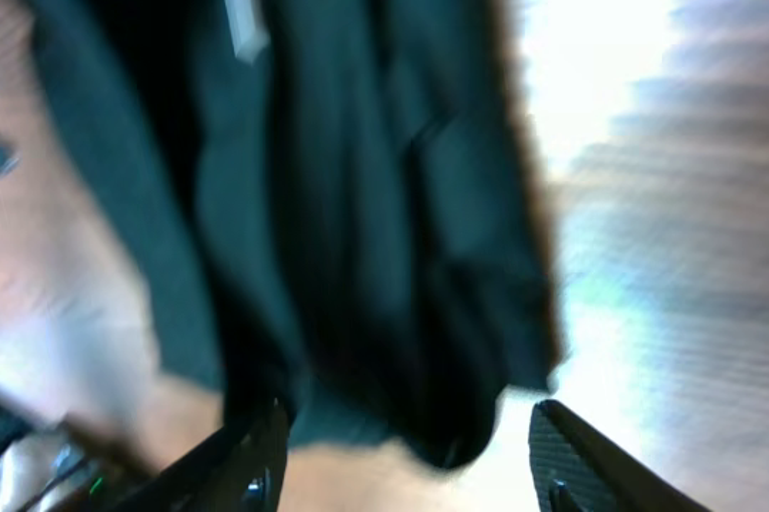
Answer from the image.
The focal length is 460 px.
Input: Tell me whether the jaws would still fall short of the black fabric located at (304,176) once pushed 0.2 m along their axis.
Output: no
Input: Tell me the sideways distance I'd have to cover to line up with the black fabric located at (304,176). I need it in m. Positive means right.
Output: -0.042
